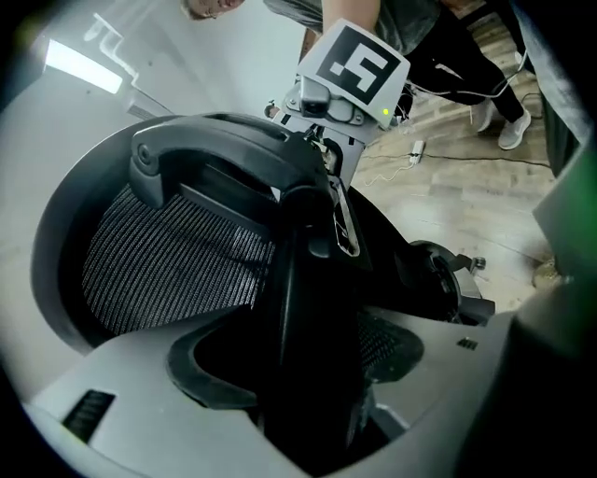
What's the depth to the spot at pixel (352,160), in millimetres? ~156 mm
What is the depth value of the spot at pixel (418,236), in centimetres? ~123.5 cm
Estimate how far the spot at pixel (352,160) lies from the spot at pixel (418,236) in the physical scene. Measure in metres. ~1.613 m
